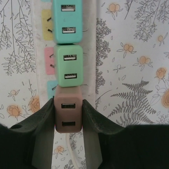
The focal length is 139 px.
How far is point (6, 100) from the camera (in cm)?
20.7
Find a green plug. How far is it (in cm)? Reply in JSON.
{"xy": [68, 65], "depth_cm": 13.1}
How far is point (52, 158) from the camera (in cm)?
7.9
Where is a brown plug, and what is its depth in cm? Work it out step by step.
Location: (68, 114)
Edge pixels: (68, 87), (68, 133)
Span in the image = 133 - 87 = 46 px
True span ≈ 4.3 cm
Depth = focal length × true span / span in the image = 139 × 4.3 / 46 = 13.0 cm
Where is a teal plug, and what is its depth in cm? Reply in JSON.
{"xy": [66, 20], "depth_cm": 12.0}
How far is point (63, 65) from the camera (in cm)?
13.0
